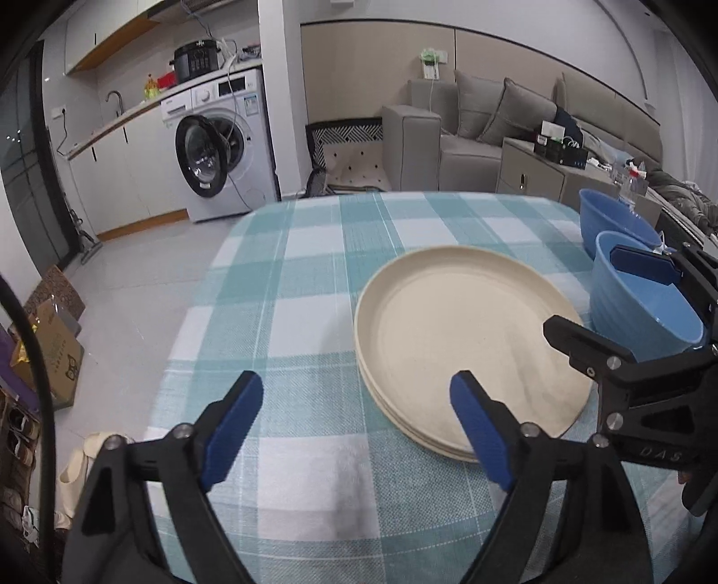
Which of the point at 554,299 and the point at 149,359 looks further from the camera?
the point at 149,359

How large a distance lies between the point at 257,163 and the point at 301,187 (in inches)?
11.56

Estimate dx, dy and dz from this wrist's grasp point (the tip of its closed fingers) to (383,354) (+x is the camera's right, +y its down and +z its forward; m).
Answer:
(0.022, 0.009, 0.080)

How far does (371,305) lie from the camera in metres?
0.227

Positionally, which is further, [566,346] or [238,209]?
[238,209]

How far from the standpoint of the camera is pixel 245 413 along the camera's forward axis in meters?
0.090

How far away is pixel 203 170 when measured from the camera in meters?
1.221

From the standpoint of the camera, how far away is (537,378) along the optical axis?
0.184 meters

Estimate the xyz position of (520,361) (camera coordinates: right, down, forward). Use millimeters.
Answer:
(138, 53, 198)

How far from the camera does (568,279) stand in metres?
0.279

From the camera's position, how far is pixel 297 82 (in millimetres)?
1223

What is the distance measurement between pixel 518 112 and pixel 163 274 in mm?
2063

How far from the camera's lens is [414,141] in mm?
1064

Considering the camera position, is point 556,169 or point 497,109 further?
point 497,109

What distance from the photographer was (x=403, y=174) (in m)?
1.188

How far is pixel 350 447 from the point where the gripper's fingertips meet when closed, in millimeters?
74

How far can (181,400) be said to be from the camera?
185mm

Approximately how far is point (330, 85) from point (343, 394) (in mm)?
1960

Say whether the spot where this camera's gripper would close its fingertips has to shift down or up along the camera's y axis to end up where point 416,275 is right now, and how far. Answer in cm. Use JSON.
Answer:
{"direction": "up", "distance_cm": 5.7}

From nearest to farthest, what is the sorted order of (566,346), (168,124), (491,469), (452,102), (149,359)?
(491,469), (566,346), (149,359), (168,124), (452,102)

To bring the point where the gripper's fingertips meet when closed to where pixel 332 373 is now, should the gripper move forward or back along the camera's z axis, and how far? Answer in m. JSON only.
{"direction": "forward", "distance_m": 0.079}

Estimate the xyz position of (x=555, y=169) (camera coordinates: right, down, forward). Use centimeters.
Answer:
(61.5, -39.7, 61.2)

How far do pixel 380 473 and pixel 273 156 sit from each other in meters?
1.547

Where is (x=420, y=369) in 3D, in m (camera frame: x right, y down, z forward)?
(0.049, 0.054, 0.201)

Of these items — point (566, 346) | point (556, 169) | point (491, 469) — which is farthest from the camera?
point (556, 169)

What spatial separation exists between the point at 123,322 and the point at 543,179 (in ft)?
5.692

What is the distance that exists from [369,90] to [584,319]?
6.219ft
